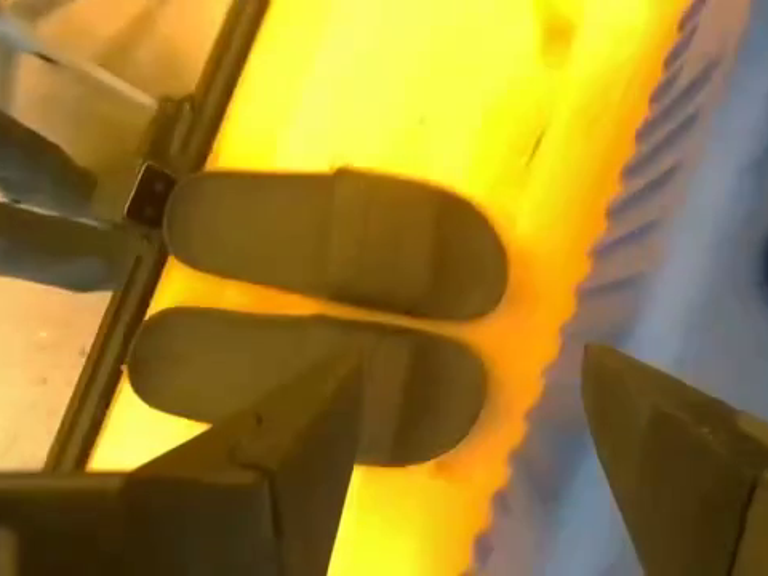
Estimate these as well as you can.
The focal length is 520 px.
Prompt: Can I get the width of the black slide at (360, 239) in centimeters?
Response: 9.1 cm

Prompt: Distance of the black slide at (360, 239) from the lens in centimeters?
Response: 35.8 cm

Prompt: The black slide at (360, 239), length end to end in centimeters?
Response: 24.3 cm

